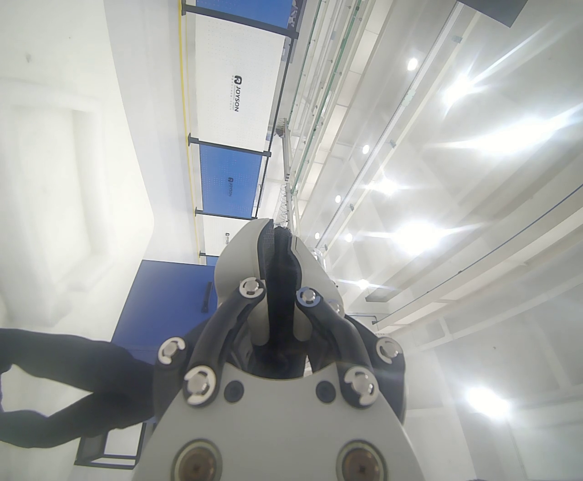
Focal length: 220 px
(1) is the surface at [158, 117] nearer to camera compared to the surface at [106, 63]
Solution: No.
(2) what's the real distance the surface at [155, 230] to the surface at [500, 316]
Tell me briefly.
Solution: Looks like 17.9 feet.
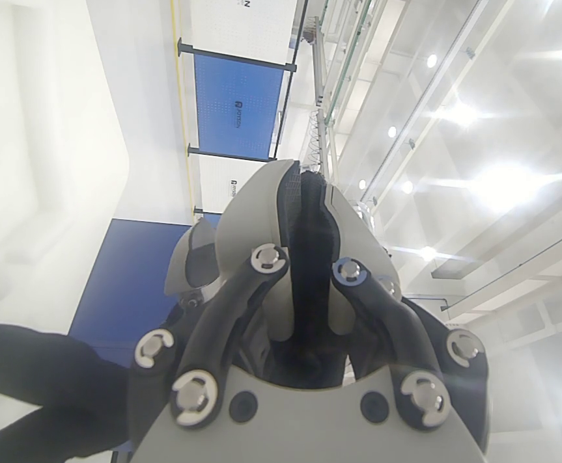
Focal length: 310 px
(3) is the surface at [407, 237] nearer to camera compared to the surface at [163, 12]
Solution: No.
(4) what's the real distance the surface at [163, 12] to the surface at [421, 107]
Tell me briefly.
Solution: Looks like 12.7 feet.
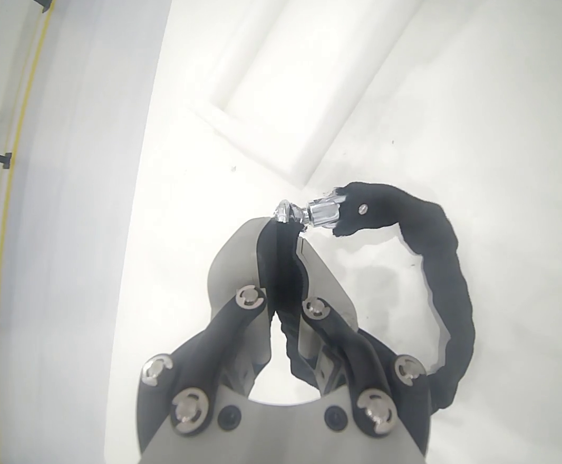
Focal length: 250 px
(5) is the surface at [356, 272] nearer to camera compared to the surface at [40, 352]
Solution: Yes.
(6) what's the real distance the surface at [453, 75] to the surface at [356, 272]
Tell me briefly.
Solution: Looks like 0.7 feet.
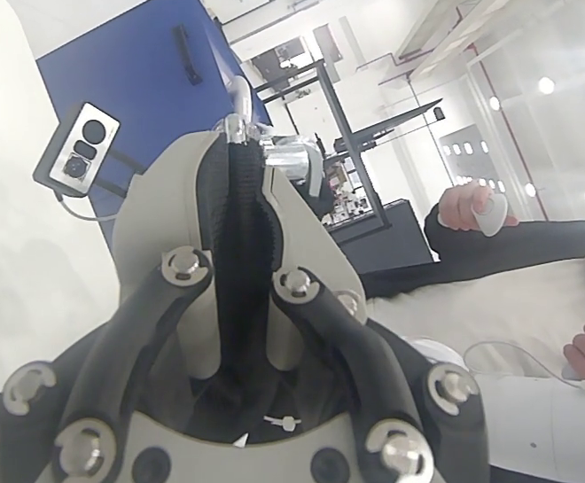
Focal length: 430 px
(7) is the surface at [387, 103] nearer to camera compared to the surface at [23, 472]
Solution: No.
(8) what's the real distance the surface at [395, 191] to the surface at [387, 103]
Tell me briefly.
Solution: Looks like 5.6 feet.
